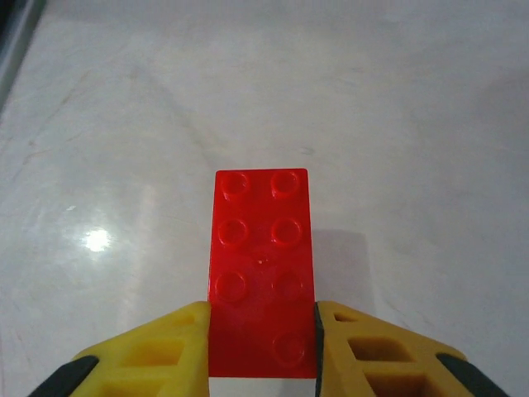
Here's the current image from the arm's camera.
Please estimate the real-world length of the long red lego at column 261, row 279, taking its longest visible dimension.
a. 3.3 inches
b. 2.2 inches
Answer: b
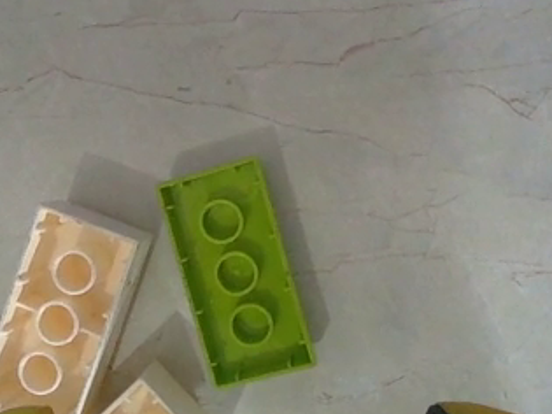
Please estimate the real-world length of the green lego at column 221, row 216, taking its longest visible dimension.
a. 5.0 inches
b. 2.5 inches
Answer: b
